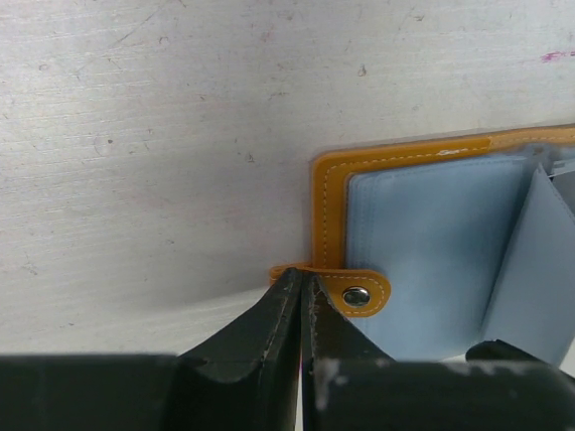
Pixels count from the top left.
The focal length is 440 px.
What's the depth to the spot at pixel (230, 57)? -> 113 mm
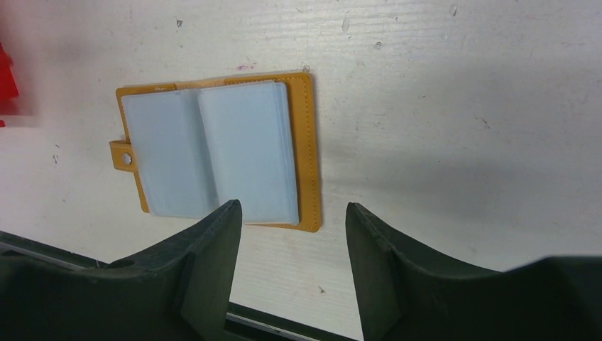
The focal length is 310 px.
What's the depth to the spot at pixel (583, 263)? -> 34 mm
